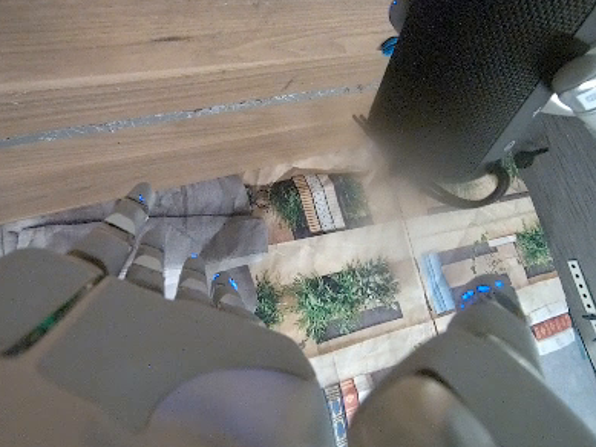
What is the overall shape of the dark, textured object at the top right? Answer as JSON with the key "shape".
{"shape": "cylindrical"}
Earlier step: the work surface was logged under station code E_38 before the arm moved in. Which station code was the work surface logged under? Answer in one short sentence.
The work surface was logged under station code E_38.
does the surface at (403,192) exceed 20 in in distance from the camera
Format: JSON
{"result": true}
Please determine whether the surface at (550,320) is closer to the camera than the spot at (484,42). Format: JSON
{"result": false}
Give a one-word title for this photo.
Reaching
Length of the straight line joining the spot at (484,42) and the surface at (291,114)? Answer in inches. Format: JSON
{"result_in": 13.5}
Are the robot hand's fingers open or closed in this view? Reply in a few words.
Open, with fingers spread
